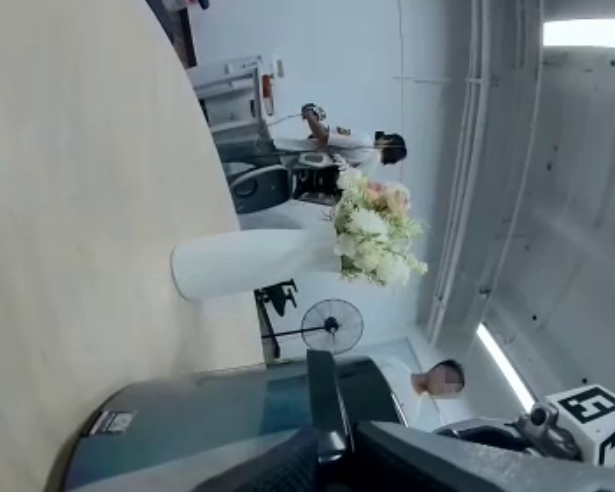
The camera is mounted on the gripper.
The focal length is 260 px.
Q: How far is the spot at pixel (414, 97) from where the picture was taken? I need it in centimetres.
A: roughly 281.6 cm
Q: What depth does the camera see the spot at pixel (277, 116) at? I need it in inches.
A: roughly 111.5 in
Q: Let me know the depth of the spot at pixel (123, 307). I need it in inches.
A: roughly 9.3 in
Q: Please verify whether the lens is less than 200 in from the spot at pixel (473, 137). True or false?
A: true
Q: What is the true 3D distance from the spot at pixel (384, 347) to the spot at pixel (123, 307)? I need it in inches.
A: roughly 183.4 in
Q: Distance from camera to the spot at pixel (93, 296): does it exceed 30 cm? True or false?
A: false
